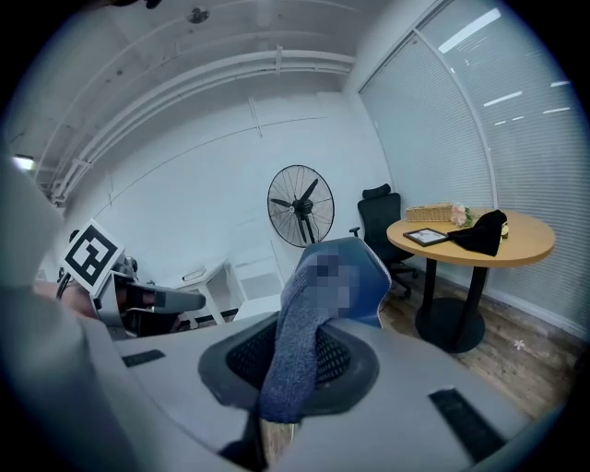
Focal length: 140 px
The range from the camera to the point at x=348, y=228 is 1.663 m.
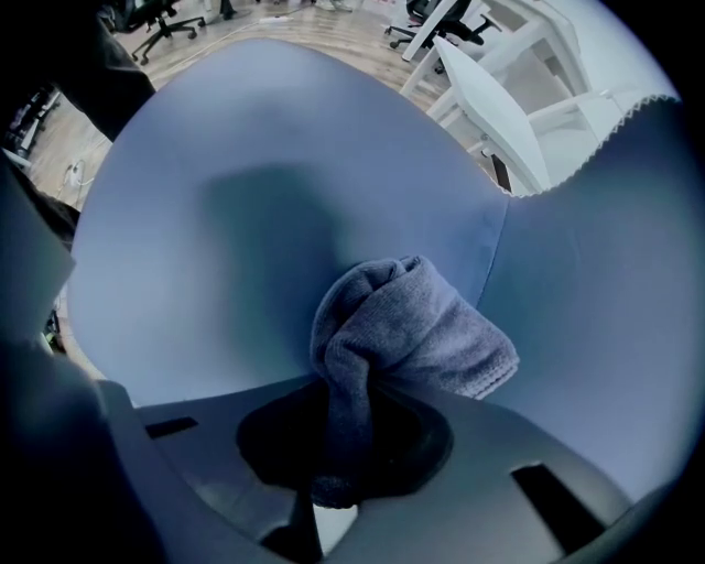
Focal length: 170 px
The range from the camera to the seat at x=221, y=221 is 0.084 m.
